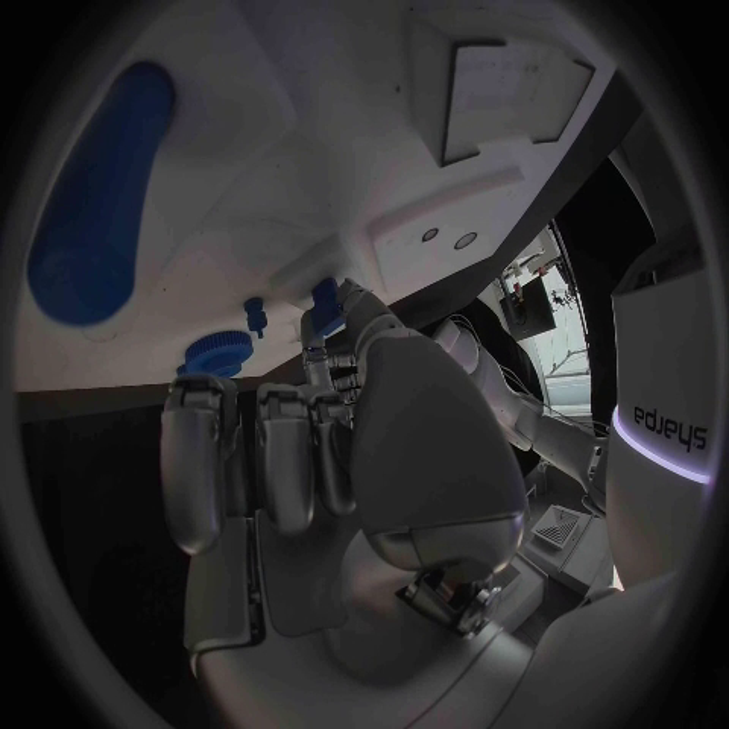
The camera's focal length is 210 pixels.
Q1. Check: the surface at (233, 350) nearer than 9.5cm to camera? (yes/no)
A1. No

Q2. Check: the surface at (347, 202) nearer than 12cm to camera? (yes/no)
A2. Yes

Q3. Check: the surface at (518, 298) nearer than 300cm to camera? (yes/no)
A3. Yes

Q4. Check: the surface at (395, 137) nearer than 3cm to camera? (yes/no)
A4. No

